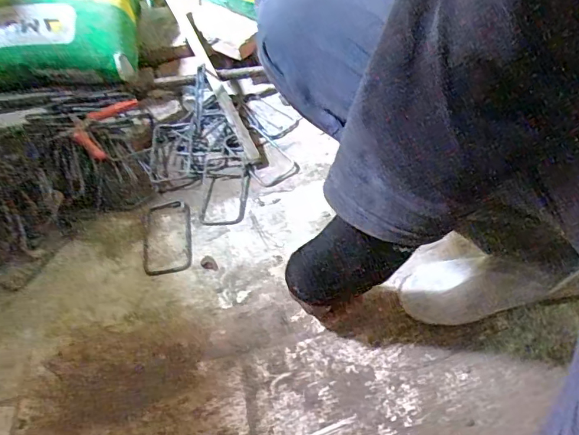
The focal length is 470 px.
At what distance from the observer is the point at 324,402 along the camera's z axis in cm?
58.6

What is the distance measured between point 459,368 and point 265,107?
617 millimetres

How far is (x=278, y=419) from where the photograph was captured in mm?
576

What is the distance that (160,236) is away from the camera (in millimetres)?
780

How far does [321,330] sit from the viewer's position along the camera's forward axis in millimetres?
646

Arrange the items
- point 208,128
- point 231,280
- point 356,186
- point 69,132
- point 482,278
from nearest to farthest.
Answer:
point 356,186
point 482,278
point 231,280
point 69,132
point 208,128

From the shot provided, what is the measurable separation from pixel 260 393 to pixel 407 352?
201 mm

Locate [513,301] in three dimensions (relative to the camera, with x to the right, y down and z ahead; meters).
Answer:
(0.284, 0.106, 0.590)

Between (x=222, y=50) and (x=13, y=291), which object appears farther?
(x=222, y=50)

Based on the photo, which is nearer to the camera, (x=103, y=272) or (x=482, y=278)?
(x=482, y=278)

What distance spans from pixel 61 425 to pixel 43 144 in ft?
1.54

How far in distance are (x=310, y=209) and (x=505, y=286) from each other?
0.33 m

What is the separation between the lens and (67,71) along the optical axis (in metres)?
0.84

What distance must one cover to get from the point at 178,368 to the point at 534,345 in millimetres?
470

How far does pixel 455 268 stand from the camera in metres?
0.65

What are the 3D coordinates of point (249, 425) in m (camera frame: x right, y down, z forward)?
(-0.050, 0.257, 0.573)

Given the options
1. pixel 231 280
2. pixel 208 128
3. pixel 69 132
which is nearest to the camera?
pixel 231 280

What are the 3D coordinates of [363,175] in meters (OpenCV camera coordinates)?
(0.059, -0.034, 0.373)

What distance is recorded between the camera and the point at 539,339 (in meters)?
0.61

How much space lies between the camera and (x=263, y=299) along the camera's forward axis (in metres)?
0.69

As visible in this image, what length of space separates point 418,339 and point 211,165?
1.552 ft

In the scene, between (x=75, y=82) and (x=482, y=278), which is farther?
(x=75, y=82)

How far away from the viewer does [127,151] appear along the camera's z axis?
84.9 cm
